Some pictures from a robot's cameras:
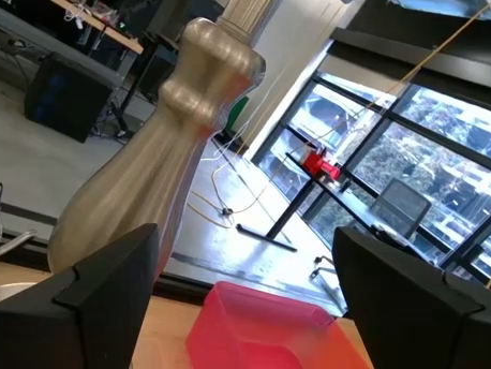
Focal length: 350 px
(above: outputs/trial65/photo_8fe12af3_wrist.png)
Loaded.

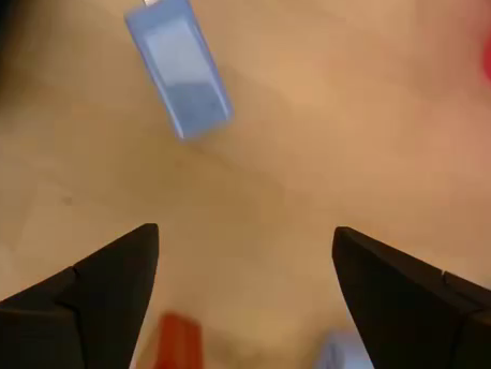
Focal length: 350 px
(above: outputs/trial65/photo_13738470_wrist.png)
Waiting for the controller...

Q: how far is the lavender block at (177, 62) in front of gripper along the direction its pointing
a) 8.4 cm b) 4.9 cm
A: b
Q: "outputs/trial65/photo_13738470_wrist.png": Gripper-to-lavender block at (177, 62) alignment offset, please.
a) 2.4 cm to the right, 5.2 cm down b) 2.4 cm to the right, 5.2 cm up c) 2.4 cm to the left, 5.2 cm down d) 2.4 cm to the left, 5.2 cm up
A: d
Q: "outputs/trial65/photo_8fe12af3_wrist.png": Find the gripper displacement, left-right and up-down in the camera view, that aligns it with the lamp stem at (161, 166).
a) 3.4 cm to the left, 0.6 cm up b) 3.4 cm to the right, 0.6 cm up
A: a
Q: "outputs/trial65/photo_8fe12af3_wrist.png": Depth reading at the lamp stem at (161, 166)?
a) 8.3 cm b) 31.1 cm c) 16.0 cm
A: c
